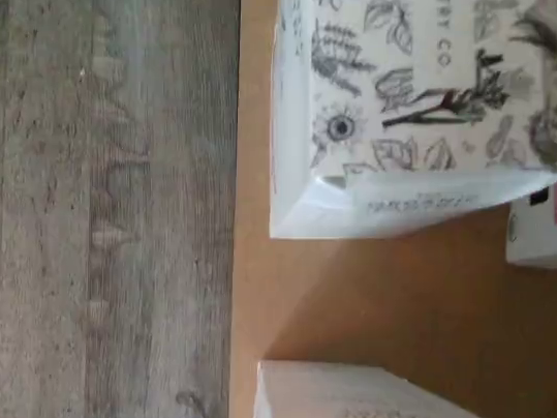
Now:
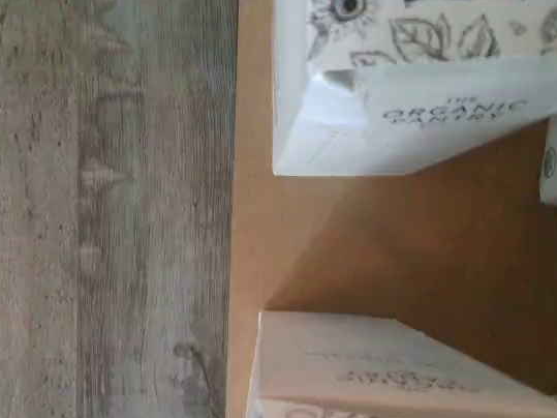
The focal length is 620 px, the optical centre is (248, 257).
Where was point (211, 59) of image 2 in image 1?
[211, 131]
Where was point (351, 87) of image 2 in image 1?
[343, 187]
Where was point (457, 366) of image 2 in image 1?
[433, 407]
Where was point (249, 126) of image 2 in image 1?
[248, 194]
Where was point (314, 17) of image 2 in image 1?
[315, 136]
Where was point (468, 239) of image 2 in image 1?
[444, 294]
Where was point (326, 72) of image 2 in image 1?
[324, 177]
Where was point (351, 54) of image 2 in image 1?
[344, 165]
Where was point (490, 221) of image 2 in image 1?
[463, 278]
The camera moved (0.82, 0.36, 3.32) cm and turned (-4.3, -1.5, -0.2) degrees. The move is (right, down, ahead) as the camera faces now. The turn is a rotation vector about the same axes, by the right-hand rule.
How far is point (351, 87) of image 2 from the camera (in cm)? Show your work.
Match in image 1: (343, 187)
Lens distortion: small
Corrected for the turn = (343, 187) rotated by (4.3, 1.5, 0.2) degrees = (361, 139)
Shift in y = 139 - 87 = 52 px
Pixels from centre = 139 - 257 = -118 px
Depth = (focal length * move down - pixels from centre * move ahead) / shift = (620 * 0.36 - (-118) * 3.32) / 52 = (223.2 - (-391.76)) / 52 = 614.96 / 52 = 11.8 cm
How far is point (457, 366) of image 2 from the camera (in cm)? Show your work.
Match in image 1: (433, 407)
Lens distortion: small
Corrected for the turn = (433, 407) rotated by (4.3, 1.5, 0.2) degrees = (447, 360)
Shift in x = 447 - 457 = -10 px
Pixels from centre = 447 - 248 = 199 px
Depth = (focal length * move right - pixels from centre * move ahead) / shift = (620 * 0.82 - 199 * 3.32) / (-10) = (508.4 - 660.68) / (-10) = -152.28 / (-10) = 15.2 cm
